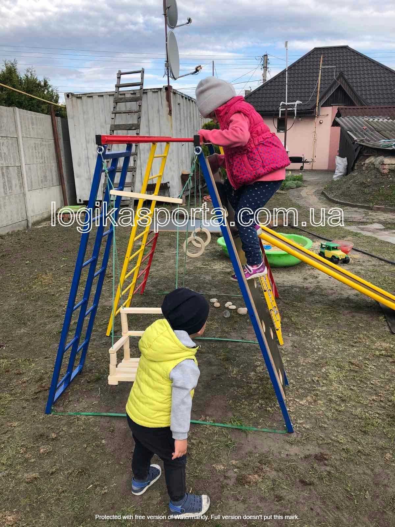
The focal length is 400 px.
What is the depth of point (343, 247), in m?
5.723
